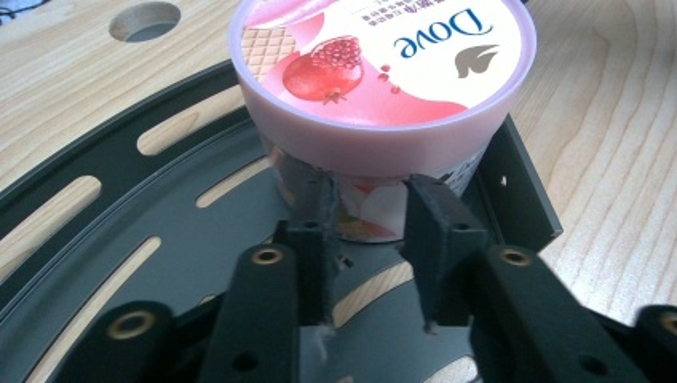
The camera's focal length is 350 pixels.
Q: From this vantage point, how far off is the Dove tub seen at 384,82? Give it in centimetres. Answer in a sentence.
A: In camera coordinates, the Dove tub seen at 384,82 has a depth of 10 cm.
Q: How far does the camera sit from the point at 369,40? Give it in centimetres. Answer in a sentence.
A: Looking through the camera, the point at 369,40 is about 11 cm away.
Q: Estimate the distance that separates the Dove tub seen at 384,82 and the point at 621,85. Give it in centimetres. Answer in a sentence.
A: The real-world distance between the Dove tub seen at 384,82 and the point at 621,85 is approximately 18 cm.
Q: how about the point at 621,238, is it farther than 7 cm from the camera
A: Yep.
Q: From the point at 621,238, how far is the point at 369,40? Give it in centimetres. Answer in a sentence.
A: As the crow flies, the point at 621,238 to the point at 369,40 is 14 cm.
